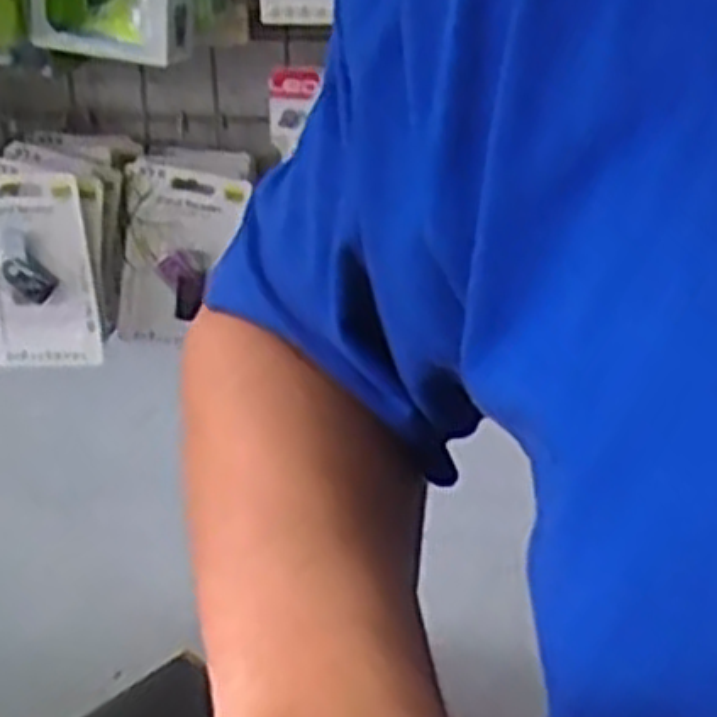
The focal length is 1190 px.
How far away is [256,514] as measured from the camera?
1.170ft

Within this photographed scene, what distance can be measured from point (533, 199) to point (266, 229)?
14.7 cm

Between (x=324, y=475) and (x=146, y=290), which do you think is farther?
(x=146, y=290)

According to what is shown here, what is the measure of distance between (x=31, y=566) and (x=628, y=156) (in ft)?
3.378

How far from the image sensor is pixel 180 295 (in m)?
0.832

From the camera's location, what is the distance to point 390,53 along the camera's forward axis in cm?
28.9

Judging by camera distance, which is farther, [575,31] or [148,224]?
[148,224]

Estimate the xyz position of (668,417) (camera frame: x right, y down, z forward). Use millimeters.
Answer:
(58, 11, 219)

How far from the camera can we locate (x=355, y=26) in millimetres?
307

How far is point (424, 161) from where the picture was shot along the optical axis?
285mm

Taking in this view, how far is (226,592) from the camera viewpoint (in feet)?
1.092

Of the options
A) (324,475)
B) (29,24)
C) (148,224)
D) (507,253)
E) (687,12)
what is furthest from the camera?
(148,224)

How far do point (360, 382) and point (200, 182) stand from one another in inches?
18.52

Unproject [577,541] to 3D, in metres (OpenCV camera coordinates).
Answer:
(0.044, 0.037, 0.239)

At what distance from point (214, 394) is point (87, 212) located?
429 mm

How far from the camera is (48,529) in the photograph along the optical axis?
1.147 m

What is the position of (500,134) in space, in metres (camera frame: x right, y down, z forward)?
(0.031, -0.048, 0.255)

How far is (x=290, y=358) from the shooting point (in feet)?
1.287

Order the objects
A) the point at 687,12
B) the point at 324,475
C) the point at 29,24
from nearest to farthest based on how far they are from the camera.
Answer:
the point at 687,12 < the point at 324,475 < the point at 29,24

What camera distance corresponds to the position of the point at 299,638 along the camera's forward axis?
30.1 centimetres

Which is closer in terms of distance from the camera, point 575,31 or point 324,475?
point 575,31

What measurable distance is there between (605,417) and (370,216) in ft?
0.353

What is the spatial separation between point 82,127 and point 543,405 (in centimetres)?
70.3
